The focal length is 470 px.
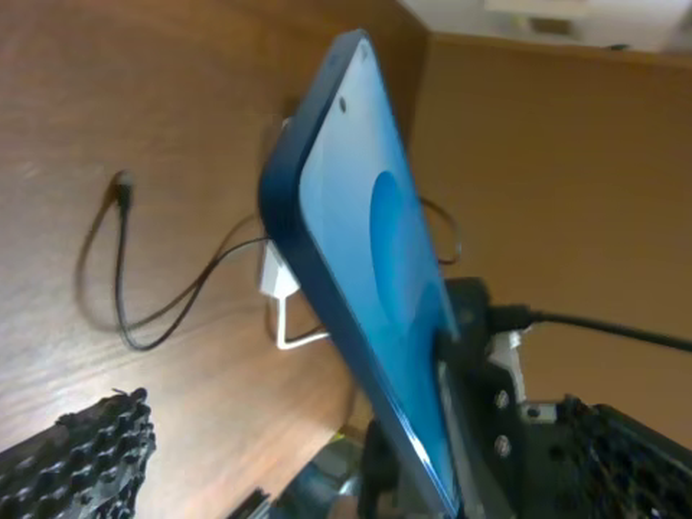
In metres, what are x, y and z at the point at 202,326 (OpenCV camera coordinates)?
(-0.146, 0.068, 0.485)

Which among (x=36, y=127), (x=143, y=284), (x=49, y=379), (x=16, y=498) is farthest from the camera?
(x=143, y=284)

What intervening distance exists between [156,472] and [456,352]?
16.75 inches

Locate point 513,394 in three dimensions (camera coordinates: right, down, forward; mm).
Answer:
(73, 58, 199)

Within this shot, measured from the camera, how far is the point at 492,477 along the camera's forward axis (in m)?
0.166

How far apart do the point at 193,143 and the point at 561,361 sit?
69.4cm

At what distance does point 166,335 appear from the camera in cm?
44.1

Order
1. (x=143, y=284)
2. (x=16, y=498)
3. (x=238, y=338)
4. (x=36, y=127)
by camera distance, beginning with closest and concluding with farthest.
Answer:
(x=16, y=498) < (x=36, y=127) < (x=143, y=284) < (x=238, y=338)

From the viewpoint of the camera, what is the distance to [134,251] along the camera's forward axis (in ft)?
1.257

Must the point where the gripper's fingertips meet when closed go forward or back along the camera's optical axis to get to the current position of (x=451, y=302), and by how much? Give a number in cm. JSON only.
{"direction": "forward", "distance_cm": 16.3}

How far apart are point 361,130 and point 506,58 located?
2.536 feet

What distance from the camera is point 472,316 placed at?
25.1 centimetres

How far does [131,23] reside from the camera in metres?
0.326

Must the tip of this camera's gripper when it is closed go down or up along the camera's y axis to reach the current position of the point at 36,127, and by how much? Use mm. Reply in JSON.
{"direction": "up", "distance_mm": 114}

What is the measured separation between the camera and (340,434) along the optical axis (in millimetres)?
1008

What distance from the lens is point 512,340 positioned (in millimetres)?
247

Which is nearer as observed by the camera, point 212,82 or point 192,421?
point 212,82

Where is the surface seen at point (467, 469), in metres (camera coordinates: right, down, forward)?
(0.044, 0.075, 0.165)

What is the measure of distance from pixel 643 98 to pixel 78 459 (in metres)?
0.827

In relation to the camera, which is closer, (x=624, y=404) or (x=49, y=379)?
(x=49, y=379)

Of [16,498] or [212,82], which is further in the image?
[212,82]

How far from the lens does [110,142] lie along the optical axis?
13.30 inches

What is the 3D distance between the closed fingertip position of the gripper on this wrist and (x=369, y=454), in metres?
0.156

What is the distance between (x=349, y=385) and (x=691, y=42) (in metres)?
0.799

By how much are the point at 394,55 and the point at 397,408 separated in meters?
0.693

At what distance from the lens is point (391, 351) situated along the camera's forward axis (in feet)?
0.372

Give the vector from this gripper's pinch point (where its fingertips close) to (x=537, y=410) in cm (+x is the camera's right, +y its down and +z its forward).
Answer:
(8.6, 3.7, 12.1)
